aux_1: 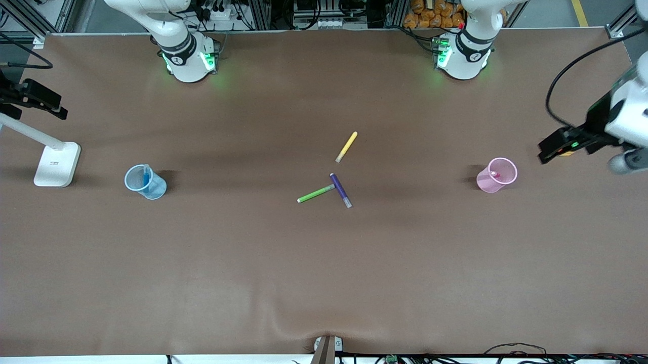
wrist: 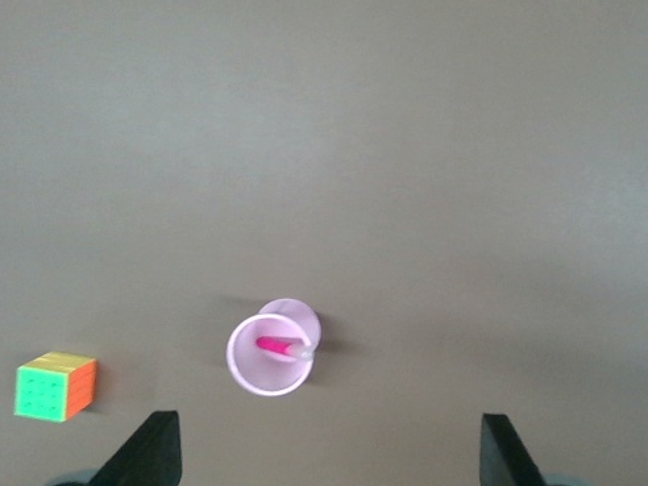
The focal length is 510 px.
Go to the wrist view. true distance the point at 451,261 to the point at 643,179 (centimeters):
24.4
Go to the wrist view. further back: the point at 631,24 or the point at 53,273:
point at 53,273
